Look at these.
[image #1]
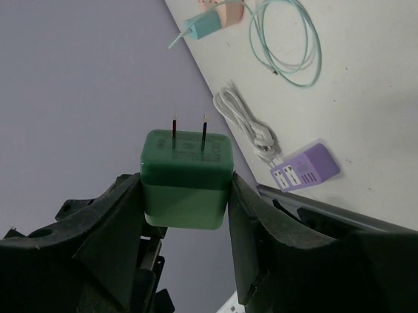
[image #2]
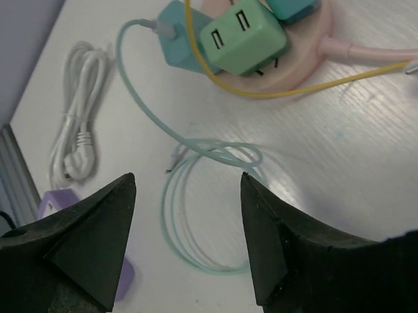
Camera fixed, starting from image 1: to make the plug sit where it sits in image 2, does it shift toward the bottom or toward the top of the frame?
toward the top
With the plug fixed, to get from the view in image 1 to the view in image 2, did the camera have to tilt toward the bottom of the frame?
yes
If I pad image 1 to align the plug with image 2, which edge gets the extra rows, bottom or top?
bottom
